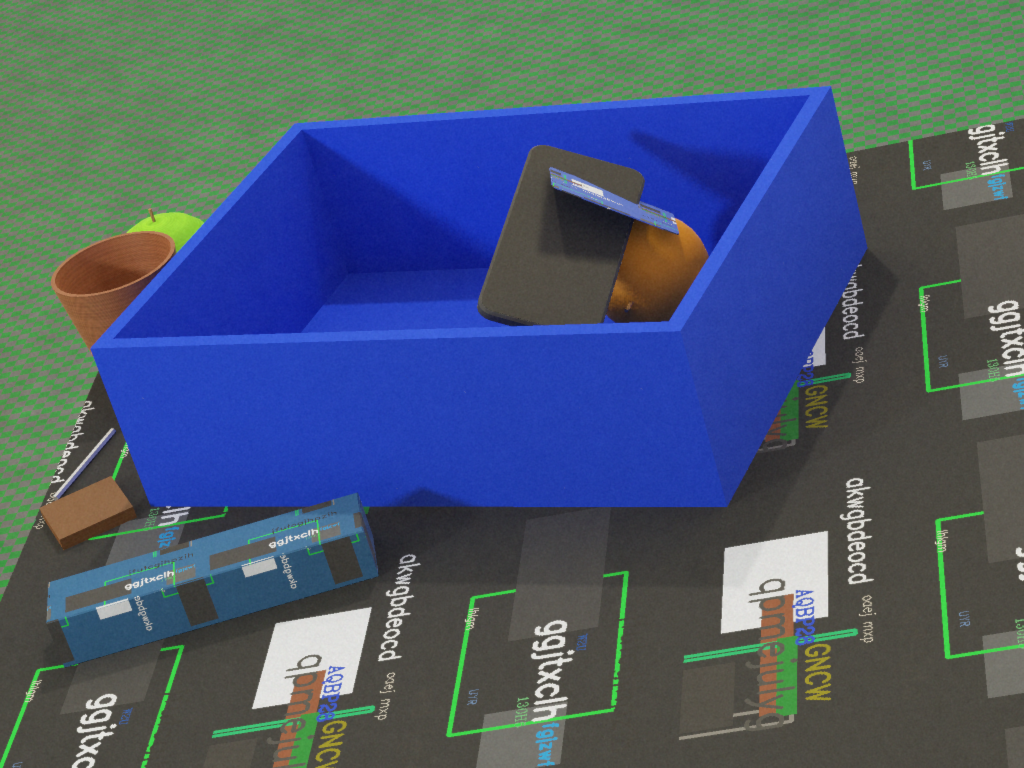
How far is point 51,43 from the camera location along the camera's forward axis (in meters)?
4.881

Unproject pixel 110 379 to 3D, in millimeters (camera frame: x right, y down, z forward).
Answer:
(-252, -3, 1773)

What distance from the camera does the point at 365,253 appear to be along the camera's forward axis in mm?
2018

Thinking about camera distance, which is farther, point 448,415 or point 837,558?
point 448,415

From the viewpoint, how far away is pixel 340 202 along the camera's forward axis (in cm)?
200.1

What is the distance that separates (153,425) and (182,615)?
6.23 inches

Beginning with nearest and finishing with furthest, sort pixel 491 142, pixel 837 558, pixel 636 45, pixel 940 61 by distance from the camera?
pixel 837 558 < pixel 491 142 < pixel 940 61 < pixel 636 45

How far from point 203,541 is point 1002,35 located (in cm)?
243.6

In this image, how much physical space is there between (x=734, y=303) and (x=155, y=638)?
396 mm

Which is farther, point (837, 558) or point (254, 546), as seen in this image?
point (254, 546)

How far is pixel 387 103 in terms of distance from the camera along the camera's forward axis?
4.262 meters

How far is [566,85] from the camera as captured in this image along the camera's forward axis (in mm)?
4145

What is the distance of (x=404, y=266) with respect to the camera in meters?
2.011

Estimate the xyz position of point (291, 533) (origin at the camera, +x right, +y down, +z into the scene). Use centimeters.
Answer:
(-13.1, 8.9, 167.8)

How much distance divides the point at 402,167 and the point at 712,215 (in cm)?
22.6

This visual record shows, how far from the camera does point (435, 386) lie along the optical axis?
167.6 centimetres

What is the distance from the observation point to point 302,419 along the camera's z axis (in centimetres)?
173.0
